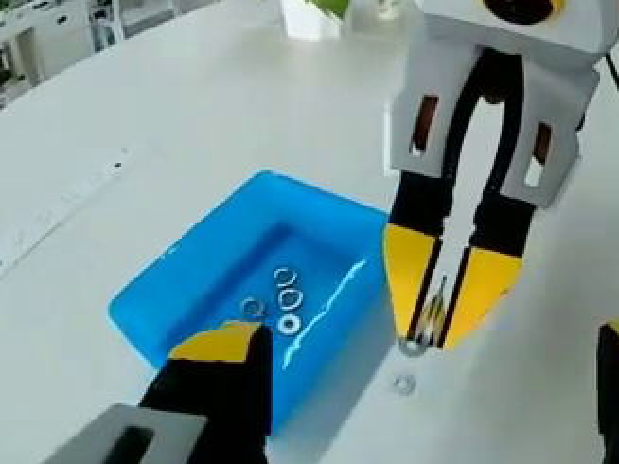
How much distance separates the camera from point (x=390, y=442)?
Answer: ~8.0 in
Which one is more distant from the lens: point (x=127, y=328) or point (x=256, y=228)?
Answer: Point (x=256, y=228)
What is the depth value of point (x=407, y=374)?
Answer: ~9.1 in
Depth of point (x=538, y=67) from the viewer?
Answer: ~5.0 in
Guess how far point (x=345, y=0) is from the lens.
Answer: ~22.3 in
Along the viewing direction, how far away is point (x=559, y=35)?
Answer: ~4.0 in
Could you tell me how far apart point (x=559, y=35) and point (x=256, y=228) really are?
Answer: ~10.1 in
